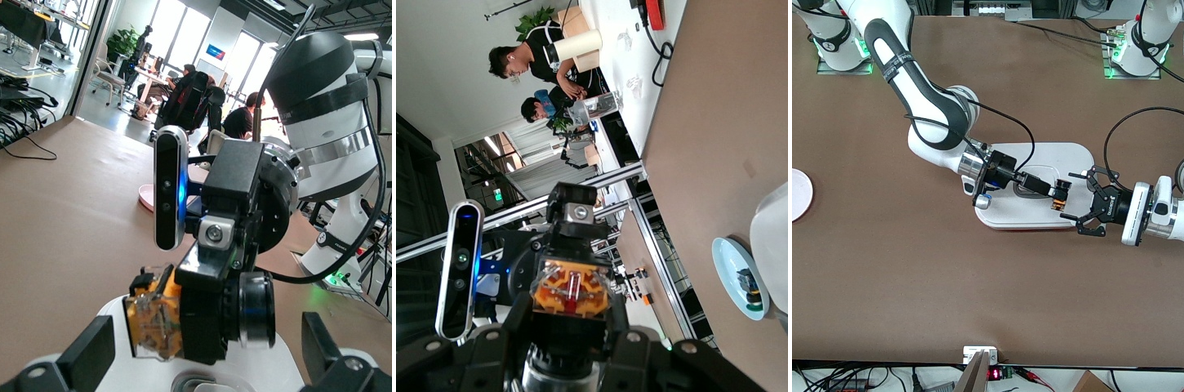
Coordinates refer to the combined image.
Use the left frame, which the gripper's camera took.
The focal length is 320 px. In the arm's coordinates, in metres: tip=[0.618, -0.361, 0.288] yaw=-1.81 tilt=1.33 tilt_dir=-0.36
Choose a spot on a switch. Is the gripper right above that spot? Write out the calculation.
Switch: at (155, 322)
Where the gripper would land: (189, 355)
Gap right in the picture ≈ -0.023 m
Gap up in the picture ≈ 0.008 m
Picture right, in the arm's axes = (cos(yaw), sin(yaw)) = (cos(-1.81), sin(-1.81)) = (-0.237, -0.972)
Picture up, in the arm's axes = (-sin(yaw), cos(yaw)) = (0.972, -0.237)
Move = gap right · picture right + gap up · picture up = -0.023 · (-0.237, -0.972) + 0.008 · (0.972, -0.237) = (0.013, 0.020) m
New position = tip + move = (0.618, -0.361) + (0.013, 0.020) = (0.631, -0.341) m
Length of the move = √(0.013² + 0.020²) = 0.024 m
Lined up (within 0.02 m)? 0.024 ≥ 0.02, so no
